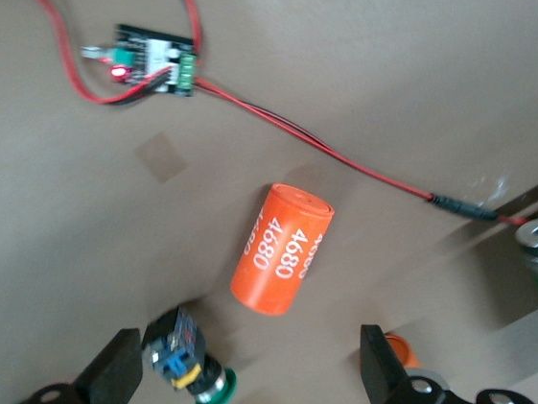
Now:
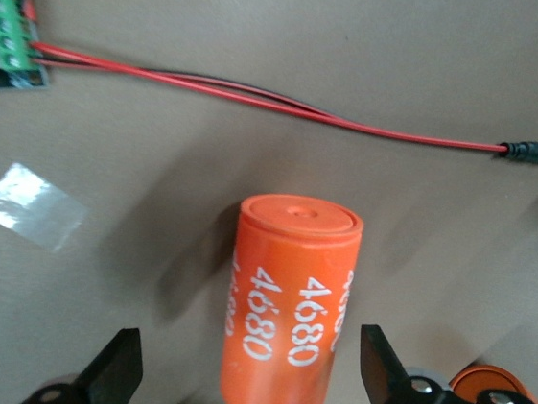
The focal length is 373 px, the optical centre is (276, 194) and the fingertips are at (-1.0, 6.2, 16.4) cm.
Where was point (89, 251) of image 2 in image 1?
[180, 189]
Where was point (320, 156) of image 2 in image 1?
[321, 172]
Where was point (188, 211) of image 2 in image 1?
[240, 182]
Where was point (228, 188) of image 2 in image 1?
[266, 175]
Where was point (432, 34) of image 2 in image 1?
[403, 120]
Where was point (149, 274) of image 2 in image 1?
[207, 212]
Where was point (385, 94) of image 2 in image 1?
[368, 147]
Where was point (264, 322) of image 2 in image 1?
[268, 248]
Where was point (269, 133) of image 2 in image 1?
[296, 152]
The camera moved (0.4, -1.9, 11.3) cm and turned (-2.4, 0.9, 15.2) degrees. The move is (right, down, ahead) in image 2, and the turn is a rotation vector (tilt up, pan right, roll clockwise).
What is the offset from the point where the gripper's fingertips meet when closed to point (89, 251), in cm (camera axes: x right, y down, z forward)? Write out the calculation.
In image 1: (180, 189)
Lens distortion: small
Without the rotation = (180, 189) rotated by (2.4, -0.9, -15.2) degrees = (174, 200)
Disparity in x = 174 - 89 = 85 px
Pixels from centre = 174 - 276 = -102 px
Depth = (focal length × move right - pixels from centre × move ahead) / disparity = (373 × 0.4 - (-102) × 11.3) / 85 = (149.2 - (-1152.6)) / 85 = 1301.8 / 85 = 15.3 cm
Right of the camera = (x - centre x) × depth / focal length = (89 - 276) × 15.3 / 373 = -7.7 cm
Down from the camera = (y - centre y) × depth / focal length = (251 - 194) × 15.3 / 373 = 2.3 cm
Offset = (right, down, depth) - fingertips = (-7.7, 2.3, 15.3) - (-1.0, 6.2, 16.4) = (-6.7, -3.9, -1.1) cm
Between the fingers? no
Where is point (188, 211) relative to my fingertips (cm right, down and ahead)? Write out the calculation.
In image 1: (240, 182)
Lens distortion: small
Without the rotation = (240, 182) rotated by (2.4, -0.9, -15.2) degrees = (230, 177)
Disparity in x = 230 - 188 = 42 px
Pixels from centre = 230 - 276 = -46 px
Depth = (focal length × move right - pixels from centre × move ahead) / disparity = (373 × 0.4 - (-46) × 11.3) / 42 = (149.2 - (-519.8)) / 42 = 669 / 42 = 15.9 cm
Right of the camera = (x - centre x) × depth / focal length = (188 - 276) × 15.9 / 373 = -3.8 cm
Down from the camera = (y - centre y) × depth / focal length = (211 - 194) × 15.9 / 373 = 0.7 cm
Offset = (right, down, depth) - fingertips = (-3.8, 0.7, 15.9) - (-1.0, 6.2, 16.4) = (-2.8, -5.5, -0.5) cm
Between the fingers? no
